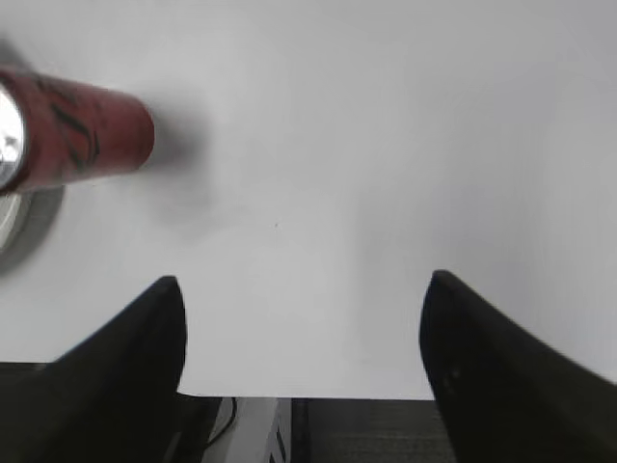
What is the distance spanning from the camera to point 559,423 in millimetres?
62

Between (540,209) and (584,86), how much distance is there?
0.08 metres

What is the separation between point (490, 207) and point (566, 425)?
27.7cm

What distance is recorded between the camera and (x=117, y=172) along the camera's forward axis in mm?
292

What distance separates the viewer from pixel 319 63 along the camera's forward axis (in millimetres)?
308

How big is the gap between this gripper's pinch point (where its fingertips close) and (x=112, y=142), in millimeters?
191

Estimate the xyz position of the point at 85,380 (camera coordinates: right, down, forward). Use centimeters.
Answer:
(-3.6, 2.6, 7.6)

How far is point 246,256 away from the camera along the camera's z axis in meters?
0.33

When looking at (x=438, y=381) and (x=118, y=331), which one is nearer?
(x=118, y=331)

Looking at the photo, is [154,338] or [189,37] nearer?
[154,338]

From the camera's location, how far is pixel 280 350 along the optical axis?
1.117 ft

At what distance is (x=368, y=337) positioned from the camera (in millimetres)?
338

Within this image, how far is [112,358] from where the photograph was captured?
3.24 inches

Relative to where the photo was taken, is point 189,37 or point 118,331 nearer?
point 118,331

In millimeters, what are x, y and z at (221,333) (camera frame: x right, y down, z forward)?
(-64, 85, 339)

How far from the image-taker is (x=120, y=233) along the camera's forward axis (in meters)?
0.33

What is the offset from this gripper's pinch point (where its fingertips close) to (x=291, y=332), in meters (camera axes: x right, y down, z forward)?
(-0.012, 0.059, 0.217)

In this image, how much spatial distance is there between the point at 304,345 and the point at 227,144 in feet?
0.50

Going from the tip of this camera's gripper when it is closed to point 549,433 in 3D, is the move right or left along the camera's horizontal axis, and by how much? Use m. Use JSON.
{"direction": "right", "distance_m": 0.033}

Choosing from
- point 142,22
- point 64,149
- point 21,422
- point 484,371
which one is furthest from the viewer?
point 142,22

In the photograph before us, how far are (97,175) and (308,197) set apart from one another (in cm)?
13.1

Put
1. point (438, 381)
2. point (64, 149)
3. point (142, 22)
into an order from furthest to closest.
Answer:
point (142, 22) → point (64, 149) → point (438, 381)

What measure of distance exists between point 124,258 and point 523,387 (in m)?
0.31

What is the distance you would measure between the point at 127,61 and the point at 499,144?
0.25m

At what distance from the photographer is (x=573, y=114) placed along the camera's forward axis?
31.1cm

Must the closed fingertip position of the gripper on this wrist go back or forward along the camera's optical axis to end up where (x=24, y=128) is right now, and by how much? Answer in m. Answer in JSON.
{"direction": "forward", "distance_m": 0.071}

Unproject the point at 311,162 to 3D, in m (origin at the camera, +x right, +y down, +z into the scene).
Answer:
(0.001, -0.035, 0.319)
